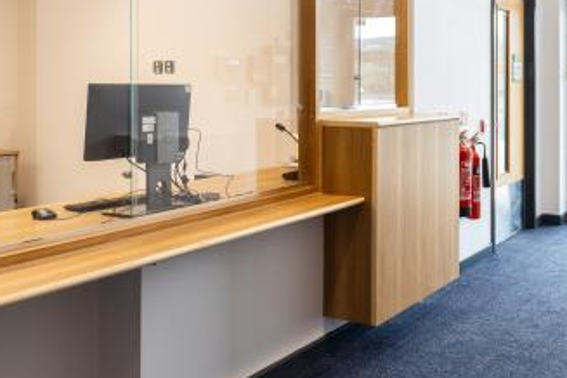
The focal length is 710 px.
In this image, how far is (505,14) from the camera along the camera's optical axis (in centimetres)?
565

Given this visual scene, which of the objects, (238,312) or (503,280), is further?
(503,280)

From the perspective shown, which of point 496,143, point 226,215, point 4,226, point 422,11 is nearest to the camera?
point 4,226

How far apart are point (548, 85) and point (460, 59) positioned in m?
1.86

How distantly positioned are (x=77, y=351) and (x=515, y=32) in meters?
4.65

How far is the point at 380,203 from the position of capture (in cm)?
324

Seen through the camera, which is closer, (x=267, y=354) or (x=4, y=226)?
(x=4, y=226)

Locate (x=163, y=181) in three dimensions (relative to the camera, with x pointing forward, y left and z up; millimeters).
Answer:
(2836, 458, 39)

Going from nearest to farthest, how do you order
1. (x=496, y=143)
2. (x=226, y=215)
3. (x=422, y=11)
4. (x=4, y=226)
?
1. (x=4, y=226)
2. (x=226, y=215)
3. (x=422, y=11)
4. (x=496, y=143)

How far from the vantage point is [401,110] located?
3965 mm

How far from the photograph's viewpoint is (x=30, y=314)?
2398 mm

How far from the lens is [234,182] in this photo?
321 cm

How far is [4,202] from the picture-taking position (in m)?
2.68

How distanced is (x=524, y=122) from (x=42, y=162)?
14.8 feet

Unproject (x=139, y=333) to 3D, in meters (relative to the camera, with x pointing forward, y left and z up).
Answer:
(2.54, 0.48, -0.47)

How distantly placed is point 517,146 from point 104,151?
423 cm

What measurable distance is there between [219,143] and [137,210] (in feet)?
2.06

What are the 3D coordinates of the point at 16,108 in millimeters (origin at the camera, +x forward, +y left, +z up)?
(2701, 979, 306)

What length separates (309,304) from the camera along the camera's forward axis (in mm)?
3406

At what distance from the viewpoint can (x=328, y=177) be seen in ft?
11.0

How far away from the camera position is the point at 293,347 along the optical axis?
3.32 metres

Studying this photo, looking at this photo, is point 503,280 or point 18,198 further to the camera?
point 503,280

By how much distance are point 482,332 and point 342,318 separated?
2.71 ft
